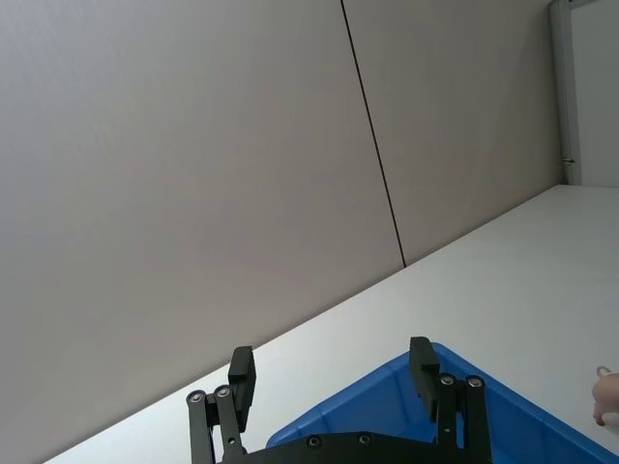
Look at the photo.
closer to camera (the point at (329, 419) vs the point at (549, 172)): point at (329, 419)
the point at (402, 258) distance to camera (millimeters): 657
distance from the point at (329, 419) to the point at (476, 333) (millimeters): 235
